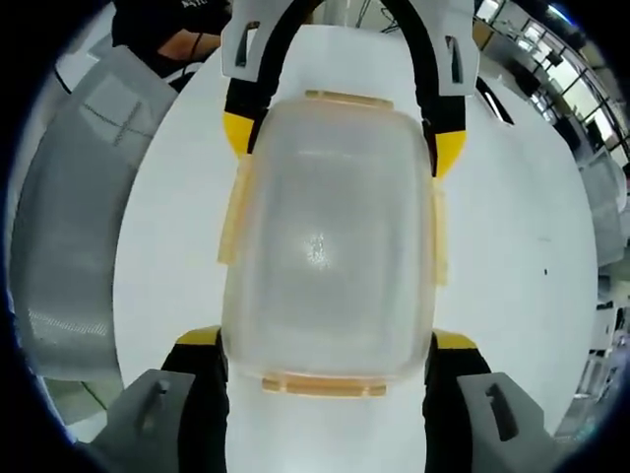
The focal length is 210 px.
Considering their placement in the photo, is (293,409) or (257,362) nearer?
(257,362)

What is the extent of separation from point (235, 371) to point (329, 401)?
84 millimetres

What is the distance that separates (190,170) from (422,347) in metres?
0.250

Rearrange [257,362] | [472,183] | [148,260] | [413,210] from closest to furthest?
[257,362] < [413,210] < [148,260] < [472,183]

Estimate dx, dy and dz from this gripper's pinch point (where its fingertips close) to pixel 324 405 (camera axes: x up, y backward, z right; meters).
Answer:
(-0.087, -0.010, -0.010)

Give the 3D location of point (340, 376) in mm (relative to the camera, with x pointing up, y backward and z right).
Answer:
(-73, -93, 9)

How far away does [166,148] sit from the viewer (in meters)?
0.185

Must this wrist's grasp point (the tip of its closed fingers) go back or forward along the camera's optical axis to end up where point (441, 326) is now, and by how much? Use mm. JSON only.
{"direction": "forward", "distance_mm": 28}

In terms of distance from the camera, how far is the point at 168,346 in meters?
0.141

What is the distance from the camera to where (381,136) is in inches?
4.82

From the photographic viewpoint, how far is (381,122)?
0.122 meters

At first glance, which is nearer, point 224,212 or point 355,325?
point 355,325

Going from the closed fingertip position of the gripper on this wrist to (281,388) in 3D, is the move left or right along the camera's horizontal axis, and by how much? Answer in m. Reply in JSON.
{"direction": "left", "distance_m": 0.035}

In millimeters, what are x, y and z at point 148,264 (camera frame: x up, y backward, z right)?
(-25, -156, -178)

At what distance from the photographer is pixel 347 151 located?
12.2 centimetres

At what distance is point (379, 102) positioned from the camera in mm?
127

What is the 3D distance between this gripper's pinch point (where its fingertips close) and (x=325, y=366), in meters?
0.036

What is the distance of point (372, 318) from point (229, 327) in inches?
3.05

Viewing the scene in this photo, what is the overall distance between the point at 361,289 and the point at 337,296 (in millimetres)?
14

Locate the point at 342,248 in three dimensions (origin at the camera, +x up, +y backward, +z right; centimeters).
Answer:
(-0.5, -11.3, 1.1)

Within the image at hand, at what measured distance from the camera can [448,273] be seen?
0.544 feet

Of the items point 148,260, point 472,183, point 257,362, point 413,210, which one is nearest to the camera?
point 257,362

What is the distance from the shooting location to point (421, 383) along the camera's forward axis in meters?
0.143

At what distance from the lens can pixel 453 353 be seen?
2.80 inches

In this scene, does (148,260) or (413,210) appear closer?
(413,210)

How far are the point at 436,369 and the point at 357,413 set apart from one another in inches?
4.77

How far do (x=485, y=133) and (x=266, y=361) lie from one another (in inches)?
14.84
